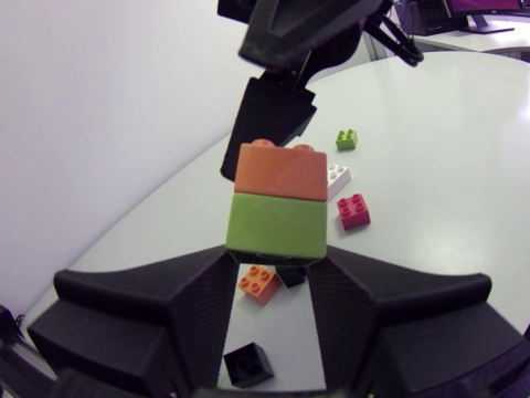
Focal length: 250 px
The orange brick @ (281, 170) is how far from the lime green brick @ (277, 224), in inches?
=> roughly 0.8in
